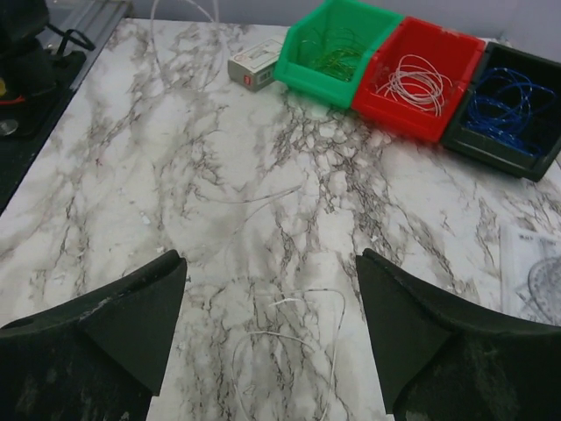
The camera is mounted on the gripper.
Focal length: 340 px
closest between the spot at pixel (364, 280) and the spot at pixel (223, 262) ... The spot at pixel (364, 280)
closest between the spot at pixel (452, 267) and the spot at pixel (109, 147) ... The spot at pixel (452, 267)
closest between the spot at pixel (493, 131) and the spot at pixel (70, 196) ... The spot at pixel (70, 196)
